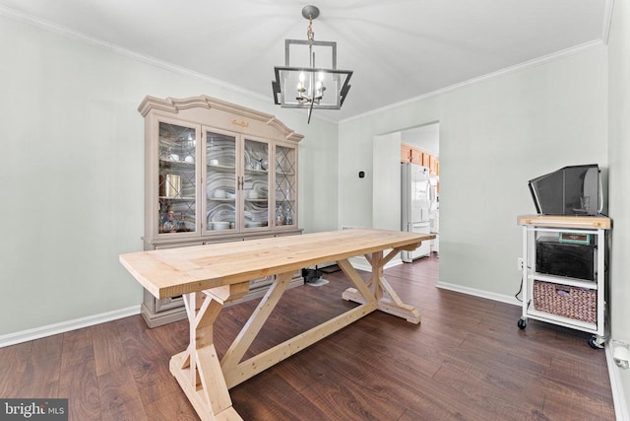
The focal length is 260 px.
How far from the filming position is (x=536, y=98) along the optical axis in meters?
2.50

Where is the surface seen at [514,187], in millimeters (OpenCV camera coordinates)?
(2026, -230, 2637)

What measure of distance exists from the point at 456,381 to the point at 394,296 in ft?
2.98

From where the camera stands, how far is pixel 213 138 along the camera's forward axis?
2.65 meters

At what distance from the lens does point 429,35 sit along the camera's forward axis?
2141mm

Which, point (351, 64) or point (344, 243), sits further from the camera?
point (351, 64)

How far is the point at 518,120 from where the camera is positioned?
261 cm

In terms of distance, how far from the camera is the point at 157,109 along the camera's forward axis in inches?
88.7

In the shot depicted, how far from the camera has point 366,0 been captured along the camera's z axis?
177cm

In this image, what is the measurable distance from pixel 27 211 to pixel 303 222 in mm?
2788

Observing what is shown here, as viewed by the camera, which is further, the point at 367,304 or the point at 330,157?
the point at 330,157

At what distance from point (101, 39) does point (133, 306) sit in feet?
7.66

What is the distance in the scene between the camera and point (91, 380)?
150 cm

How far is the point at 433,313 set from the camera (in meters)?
2.44

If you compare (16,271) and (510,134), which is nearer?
(16,271)

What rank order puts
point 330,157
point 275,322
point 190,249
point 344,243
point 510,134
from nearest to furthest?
point 190,249
point 344,243
point 275,322
point 510,134
point 330,157

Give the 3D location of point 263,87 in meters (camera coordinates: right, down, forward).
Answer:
(-0.62, -1.47, 3.09)

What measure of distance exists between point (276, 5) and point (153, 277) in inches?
75.5

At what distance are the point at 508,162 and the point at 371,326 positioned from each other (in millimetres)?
2173

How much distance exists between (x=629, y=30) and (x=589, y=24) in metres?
1.14

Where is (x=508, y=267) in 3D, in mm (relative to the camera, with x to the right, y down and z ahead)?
(1989, 587, 2668)

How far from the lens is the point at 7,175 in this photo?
1.87m

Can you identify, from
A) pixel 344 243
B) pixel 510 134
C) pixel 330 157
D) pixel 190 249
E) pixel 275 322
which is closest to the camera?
pixel 190 249
